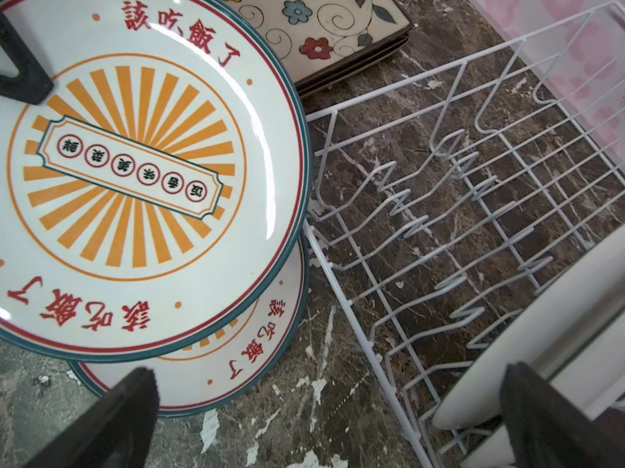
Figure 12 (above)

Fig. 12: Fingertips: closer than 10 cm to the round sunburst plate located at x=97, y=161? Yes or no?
No
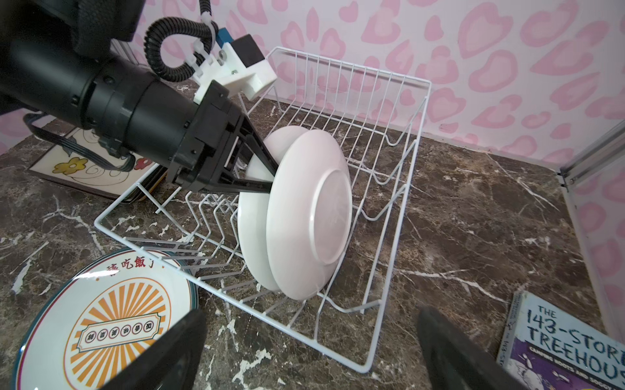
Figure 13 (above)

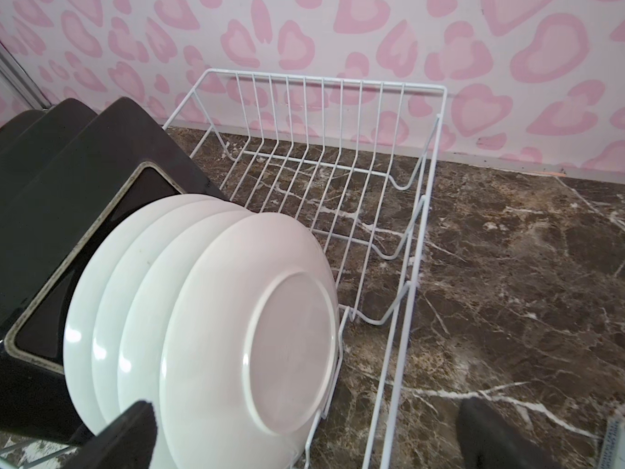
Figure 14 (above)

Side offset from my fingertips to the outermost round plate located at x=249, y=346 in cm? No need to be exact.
Left 3 cm
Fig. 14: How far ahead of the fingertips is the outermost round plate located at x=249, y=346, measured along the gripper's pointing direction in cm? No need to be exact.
9 cm
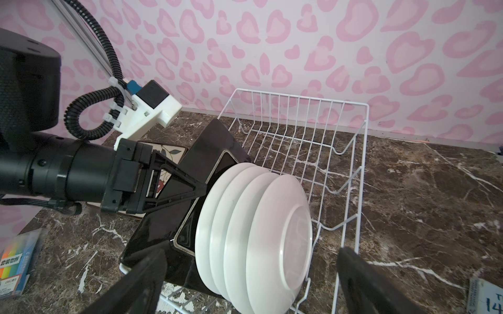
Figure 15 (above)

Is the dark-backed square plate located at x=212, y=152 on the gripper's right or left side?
Left
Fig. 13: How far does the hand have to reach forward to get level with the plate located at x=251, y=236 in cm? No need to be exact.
11 cm
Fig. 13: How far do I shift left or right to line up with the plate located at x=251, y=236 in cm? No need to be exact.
Left 5 cm
